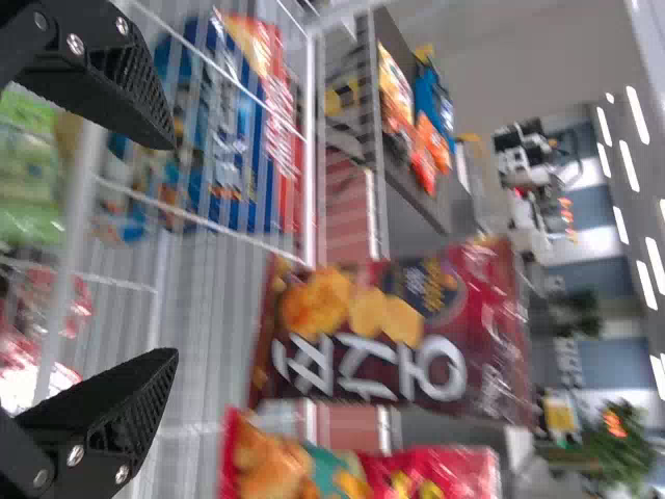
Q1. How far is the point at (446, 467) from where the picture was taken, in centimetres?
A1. 33.2 cm.

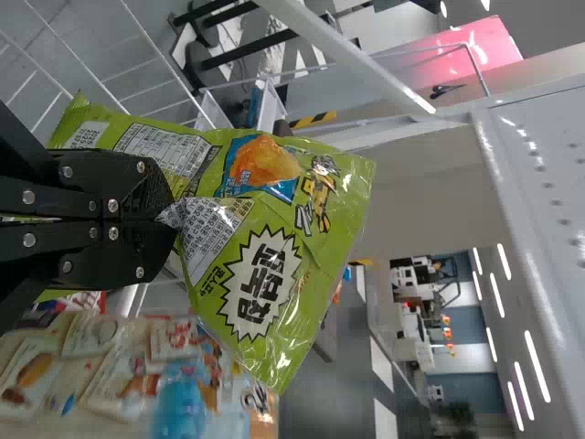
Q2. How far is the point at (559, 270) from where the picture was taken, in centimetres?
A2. 21.9 cm.

